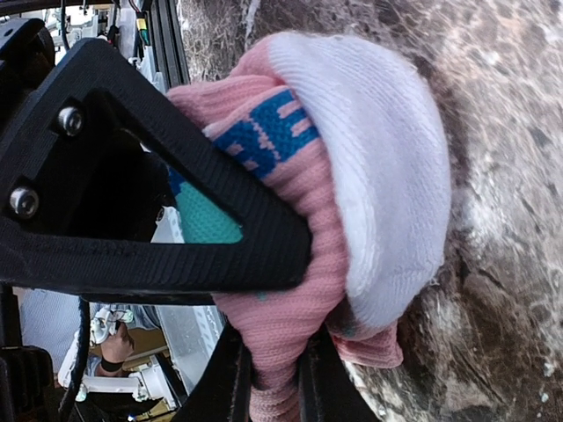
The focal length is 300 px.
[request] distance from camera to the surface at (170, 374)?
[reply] 77.7cm
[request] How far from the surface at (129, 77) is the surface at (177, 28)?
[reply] 16.7cm
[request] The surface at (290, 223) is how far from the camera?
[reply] 6.4cm
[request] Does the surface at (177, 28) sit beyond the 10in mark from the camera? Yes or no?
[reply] no
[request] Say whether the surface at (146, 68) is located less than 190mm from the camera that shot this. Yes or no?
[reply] no
